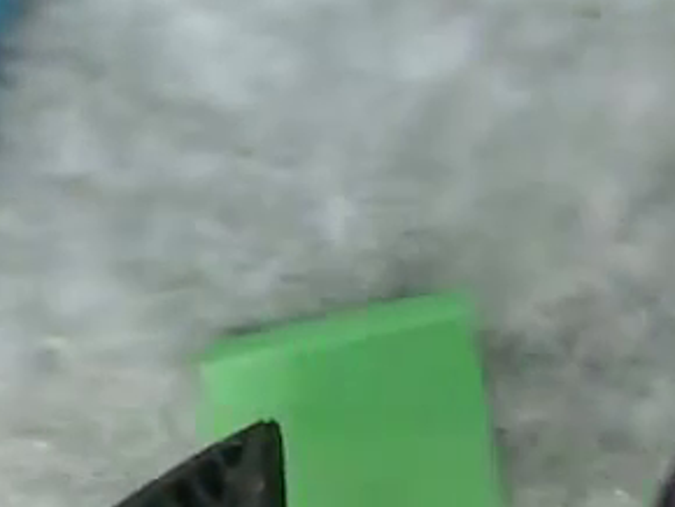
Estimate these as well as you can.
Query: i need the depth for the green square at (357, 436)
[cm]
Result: 13.6 cm.
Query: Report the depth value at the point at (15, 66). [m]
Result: 0.131 m.
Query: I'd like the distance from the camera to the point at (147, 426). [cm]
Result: 14.1 cm.
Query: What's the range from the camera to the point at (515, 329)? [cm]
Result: 14.4 cm.
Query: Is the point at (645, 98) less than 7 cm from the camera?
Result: No.
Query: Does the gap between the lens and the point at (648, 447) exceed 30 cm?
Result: No.
